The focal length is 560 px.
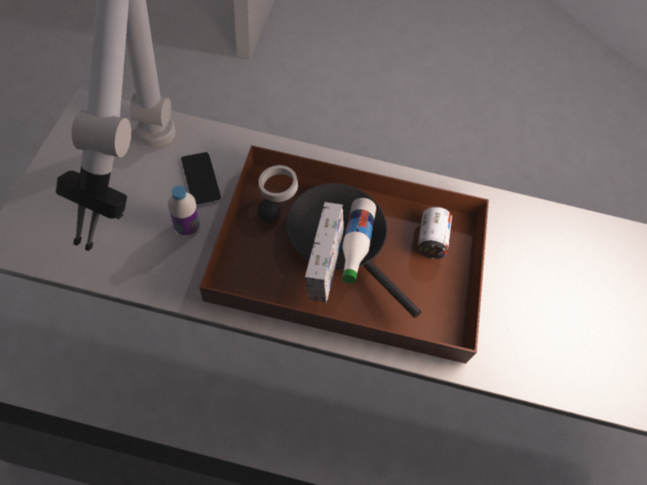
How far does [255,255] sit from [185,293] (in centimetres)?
18.1

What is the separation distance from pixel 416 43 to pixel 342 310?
6.217ft

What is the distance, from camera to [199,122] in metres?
1.49

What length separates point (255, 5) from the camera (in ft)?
7.96

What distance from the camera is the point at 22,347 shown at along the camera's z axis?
182.4 centimetres

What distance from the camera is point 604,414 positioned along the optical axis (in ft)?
3.93

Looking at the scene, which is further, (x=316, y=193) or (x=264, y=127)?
(x=264, y=127)

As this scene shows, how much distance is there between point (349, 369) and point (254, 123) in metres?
1.13

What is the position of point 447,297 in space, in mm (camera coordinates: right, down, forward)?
(290, 129, 1298)

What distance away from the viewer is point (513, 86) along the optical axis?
103.62 inches

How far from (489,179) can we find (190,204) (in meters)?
1.51

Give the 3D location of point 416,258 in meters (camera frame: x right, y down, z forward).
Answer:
(0.226, 0.038, 1.343)

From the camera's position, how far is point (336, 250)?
1.23 metres

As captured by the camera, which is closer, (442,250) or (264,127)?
(442,250)

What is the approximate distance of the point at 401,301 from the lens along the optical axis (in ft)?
3.98

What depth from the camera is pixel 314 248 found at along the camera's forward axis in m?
1.17

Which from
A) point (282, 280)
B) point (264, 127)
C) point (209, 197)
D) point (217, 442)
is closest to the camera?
point (282, 280)
